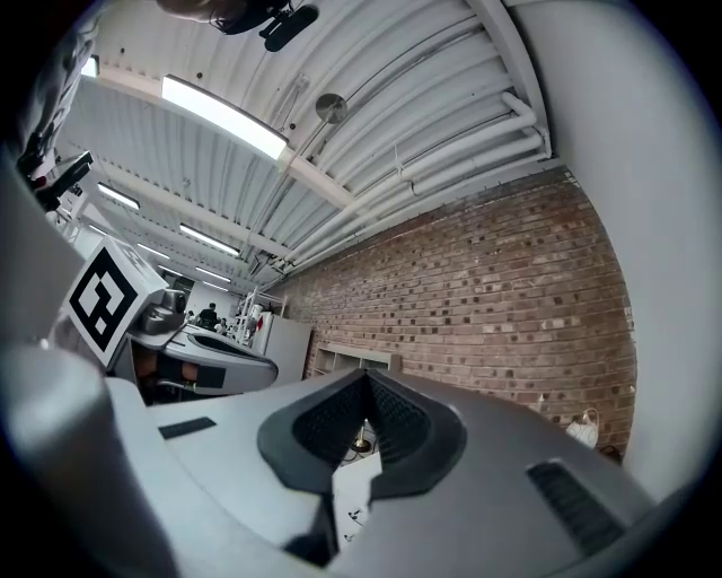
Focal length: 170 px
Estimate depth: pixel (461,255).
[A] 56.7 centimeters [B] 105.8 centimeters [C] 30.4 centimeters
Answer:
B
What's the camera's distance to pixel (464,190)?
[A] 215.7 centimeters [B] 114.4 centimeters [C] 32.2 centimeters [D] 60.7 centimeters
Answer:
B
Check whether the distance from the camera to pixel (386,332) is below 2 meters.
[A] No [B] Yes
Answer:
B
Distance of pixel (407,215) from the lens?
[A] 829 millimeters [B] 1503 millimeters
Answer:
B
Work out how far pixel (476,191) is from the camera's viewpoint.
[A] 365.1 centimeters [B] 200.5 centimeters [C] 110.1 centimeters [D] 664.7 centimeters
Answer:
C
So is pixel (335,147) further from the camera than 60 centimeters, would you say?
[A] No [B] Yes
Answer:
B
